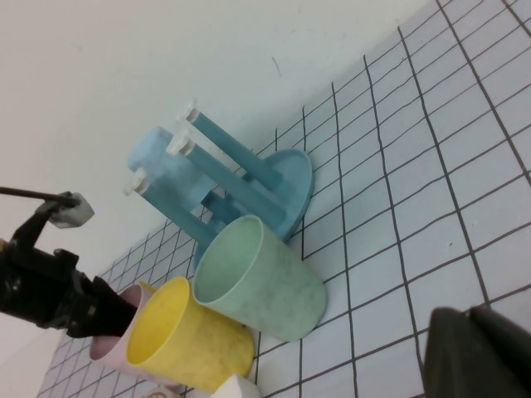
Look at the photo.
To grab the pink cup near [108, 348], should the gripper move toward the left or right side of the image?
Answer: Left.
Which of the green cup near [251, 279] or the pink cup near [108, 348] sits with a smaller gap to the image's lower border?
Answer: The pink cup.
Ranking the objects by how close they appear to the image's bottom edge, closest first, does the pink cup near [108, 348] rank above the green cup near [251, 279]?
Answer: Yes.
Knock the pink cup near [108, 348] into the green cup near [251, 279]: which way does the green cup near [251, 279] go on camera, left or right?
Answer: Right.
